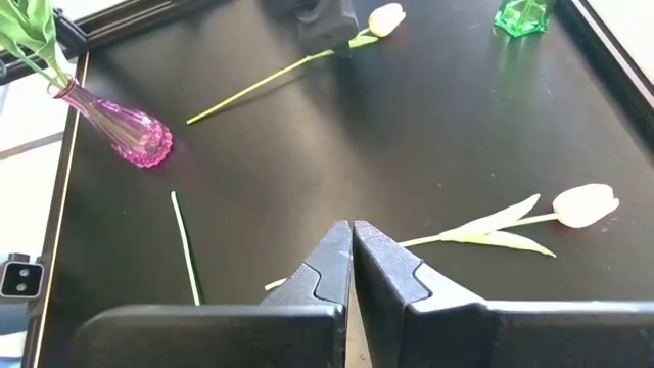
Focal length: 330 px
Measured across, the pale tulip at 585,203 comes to 3.4 cm.
